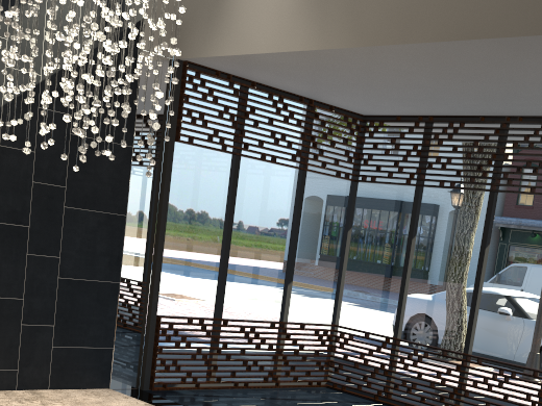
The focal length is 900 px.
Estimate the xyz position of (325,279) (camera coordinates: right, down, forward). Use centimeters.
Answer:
(56, 78, 933)

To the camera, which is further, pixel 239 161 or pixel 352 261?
pixel 352 261

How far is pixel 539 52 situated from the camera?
573 centimetres

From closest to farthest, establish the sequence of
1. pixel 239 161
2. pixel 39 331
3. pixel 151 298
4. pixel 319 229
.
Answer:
pixel 39 331 < pixel 151 298 < pixel 239 161 < pixel 319 229

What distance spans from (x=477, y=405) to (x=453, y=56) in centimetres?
325

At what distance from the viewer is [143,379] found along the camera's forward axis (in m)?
7.87

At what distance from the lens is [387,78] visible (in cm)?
733

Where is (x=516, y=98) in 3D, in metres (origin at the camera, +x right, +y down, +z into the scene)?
(1.93, -0.81, 7.27)

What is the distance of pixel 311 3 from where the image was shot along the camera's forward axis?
6.81 meters

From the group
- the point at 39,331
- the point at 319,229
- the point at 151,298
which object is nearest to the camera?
the point at 39,331

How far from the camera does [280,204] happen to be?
8866mm

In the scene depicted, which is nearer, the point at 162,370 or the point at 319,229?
the point at 162,370

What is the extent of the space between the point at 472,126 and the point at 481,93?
3.95 feet

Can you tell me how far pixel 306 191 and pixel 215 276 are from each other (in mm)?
1362

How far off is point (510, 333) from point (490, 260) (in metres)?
0.70

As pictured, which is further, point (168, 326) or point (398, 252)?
point (398, 252)

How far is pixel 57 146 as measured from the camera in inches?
289

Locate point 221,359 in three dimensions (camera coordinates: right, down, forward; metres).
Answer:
(-0.47, 1.44, 8.34)

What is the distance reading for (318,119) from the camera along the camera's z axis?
29.5 feet

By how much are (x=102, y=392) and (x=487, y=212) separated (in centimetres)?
374

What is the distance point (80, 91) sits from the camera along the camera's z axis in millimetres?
5809

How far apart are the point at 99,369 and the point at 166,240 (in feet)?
4.10

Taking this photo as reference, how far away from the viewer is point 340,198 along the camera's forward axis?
9.40m
